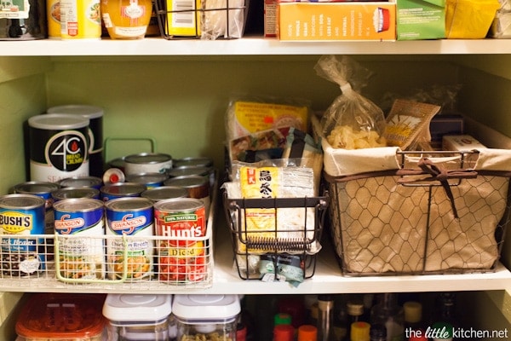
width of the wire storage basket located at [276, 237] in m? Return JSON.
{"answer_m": 0.13}
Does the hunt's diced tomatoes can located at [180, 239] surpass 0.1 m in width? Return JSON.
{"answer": false}
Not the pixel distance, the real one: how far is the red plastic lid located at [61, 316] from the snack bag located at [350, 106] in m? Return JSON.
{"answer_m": 0.55}
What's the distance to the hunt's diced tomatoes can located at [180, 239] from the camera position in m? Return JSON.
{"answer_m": 1.51}
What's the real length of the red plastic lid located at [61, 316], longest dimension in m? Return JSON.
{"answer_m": 0.13}
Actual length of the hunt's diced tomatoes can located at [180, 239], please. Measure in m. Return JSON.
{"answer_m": 0.12}
